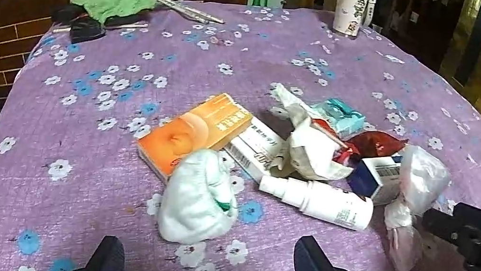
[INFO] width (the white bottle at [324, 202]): 2.8 cm.
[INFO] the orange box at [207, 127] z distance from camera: 26.3 cm.
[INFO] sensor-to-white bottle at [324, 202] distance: 22.3 cm.
